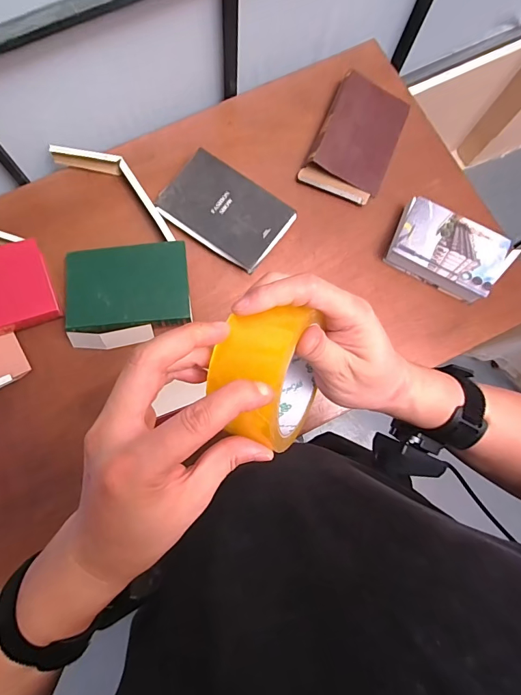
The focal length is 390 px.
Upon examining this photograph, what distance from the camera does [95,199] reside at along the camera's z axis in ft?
3.143

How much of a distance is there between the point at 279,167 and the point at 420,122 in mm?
385

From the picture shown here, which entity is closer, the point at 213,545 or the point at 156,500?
the point at 156,500

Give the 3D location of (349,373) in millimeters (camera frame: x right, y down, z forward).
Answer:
(60, 18, 266)

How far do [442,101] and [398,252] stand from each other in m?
1.629

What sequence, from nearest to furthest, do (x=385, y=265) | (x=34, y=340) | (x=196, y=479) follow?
(x=196, y=479) < (x=34, y=340) < (x=385, y=265)

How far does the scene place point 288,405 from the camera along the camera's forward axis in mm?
300

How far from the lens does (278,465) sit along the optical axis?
400 mm

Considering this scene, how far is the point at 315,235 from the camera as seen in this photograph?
3.075ft

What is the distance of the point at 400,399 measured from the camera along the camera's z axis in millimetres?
298

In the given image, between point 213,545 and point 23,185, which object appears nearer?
point 213,545

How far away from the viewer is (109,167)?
0.923m

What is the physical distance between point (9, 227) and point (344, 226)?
33.49 inches

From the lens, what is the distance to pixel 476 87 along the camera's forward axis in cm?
189.8

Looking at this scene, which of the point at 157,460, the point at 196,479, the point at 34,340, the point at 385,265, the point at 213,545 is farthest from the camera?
the point at 385,265

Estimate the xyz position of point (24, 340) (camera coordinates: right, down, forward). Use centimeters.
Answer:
(-53.0, -1.5, 82.9)

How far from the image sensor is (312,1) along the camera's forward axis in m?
0.968

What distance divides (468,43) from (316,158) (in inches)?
49.11

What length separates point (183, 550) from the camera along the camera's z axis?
30.4 cm

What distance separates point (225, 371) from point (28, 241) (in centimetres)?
83.8

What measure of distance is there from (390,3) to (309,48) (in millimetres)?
248

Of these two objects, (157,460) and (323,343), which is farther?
(323,343)

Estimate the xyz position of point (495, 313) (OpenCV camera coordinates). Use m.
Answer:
(0.536, -0.076, 0.926)
